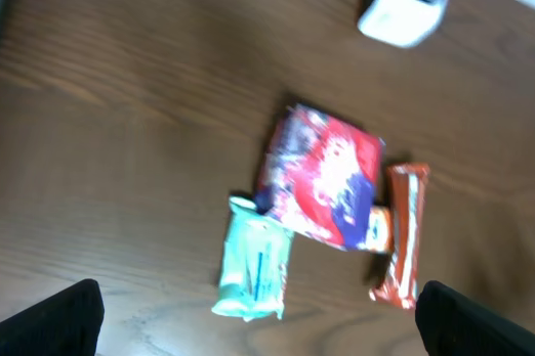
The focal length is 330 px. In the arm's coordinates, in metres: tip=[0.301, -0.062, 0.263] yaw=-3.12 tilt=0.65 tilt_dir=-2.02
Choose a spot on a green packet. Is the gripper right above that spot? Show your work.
Green packet: pixel (258, 239)
Where the gripper would land: (172, 240)
Gap right in the image ≈ 0.084 m
Gap up in the image ≈ 0.002 m
Image right, in the arm's axes = (cos(yaw), sin(yaw)) = (cos(-3.12), sin(-3.12)) = (-1.000, -0.022)
Image up, in the arm's axes = (-sin(yaw), cos(yaw)) = (0.022, -1.000)
Move = gap right × image right + gap up × image up = 0.084 × (-1.000, -0.022) + 0.002 × (0.022, -1.000) = (-0.084, -0.004) m
Target = tip + move = (0.301, -0.062) + (-0.084, -0.004) = (0.217, -0.066) m
Length of the move = √((-0.084)² + (-0.004)²) = 0.084 m
Lined up (within 0.02 m)? 0.084 ≥ 0.02, so no
